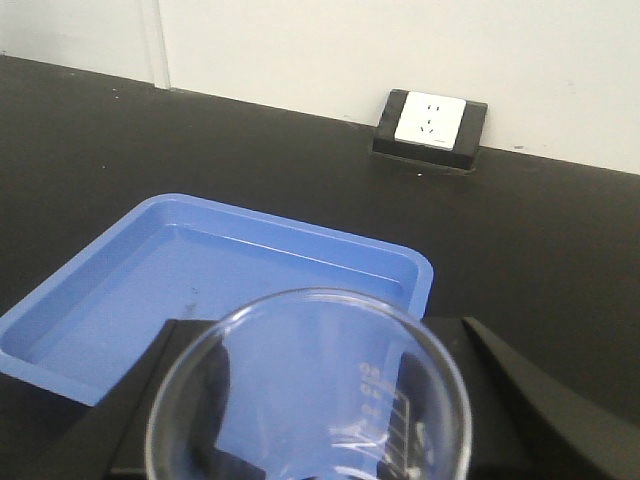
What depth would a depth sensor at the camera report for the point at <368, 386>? 109 mm
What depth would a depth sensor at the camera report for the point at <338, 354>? 112 mm
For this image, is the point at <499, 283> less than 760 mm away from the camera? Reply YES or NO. YES
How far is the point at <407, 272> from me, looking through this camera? 486 mm
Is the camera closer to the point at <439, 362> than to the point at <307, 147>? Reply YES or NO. YES
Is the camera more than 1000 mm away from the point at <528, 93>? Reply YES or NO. NO
